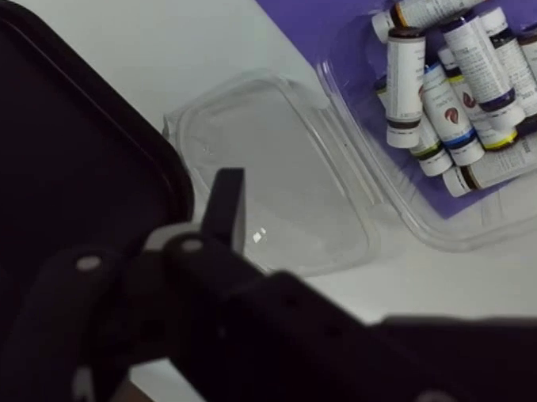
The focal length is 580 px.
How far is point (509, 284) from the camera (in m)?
0.459
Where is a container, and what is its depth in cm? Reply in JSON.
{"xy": [360, 181], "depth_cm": 46.1}
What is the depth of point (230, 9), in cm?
44.2
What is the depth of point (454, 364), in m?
0.087
